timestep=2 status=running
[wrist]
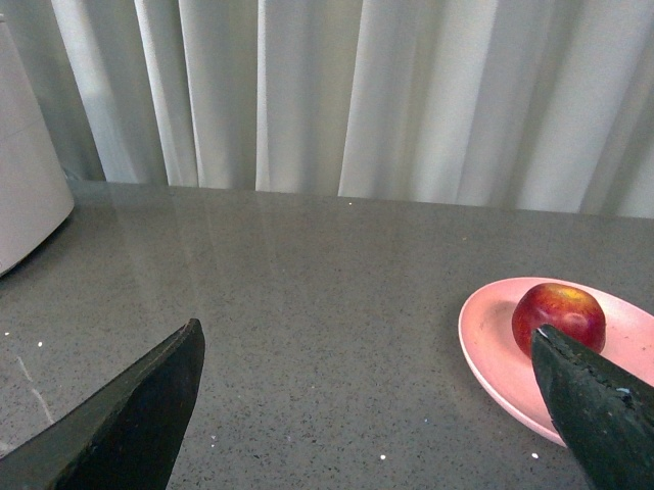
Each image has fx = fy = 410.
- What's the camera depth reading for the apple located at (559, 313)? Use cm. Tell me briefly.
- Roughly 37.7 centimetres from the viewpoint.
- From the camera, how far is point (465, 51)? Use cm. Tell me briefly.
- Roughly 58.7 centimetres.
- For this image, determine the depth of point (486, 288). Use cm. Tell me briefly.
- About 47.3 centimetres.
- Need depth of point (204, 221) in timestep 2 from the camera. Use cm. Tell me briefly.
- Around 67.9 centimetres.
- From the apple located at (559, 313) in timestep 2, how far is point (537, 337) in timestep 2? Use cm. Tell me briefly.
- approx 32.4 centimetres
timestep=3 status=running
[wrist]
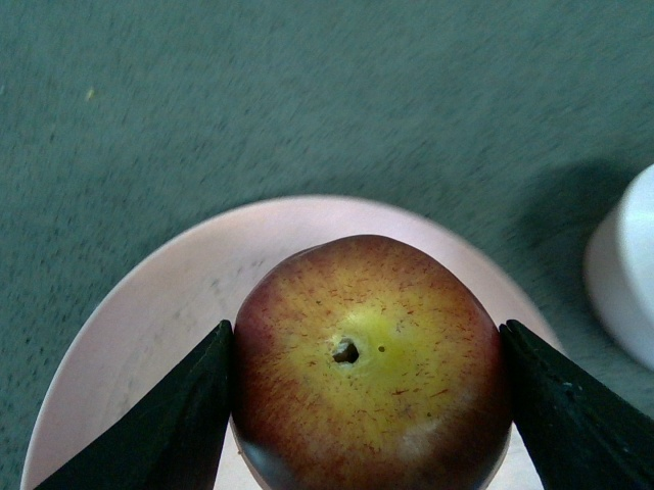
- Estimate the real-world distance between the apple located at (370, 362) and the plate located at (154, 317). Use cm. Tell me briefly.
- Approximately 13.9 centimetres.
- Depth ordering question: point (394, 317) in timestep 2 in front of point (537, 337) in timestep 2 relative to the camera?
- nope
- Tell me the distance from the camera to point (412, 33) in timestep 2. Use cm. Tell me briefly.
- About 59.8 centimetres from the camera.
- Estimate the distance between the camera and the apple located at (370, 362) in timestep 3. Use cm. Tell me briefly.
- Roughly 8.2 centimetres.
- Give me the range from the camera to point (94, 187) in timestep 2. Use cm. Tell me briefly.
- Somewhere near 81.1 centimetres.
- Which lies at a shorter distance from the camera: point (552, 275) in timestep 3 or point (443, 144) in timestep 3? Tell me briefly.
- Pretty sure it's point (552, 275) in timestep 3.
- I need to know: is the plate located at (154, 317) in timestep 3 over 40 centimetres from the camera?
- nope
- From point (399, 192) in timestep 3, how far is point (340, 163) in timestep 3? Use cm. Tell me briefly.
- Looks like 3.8 centimetres.
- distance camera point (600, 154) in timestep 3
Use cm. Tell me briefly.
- 25.2 centimetres from the camera.
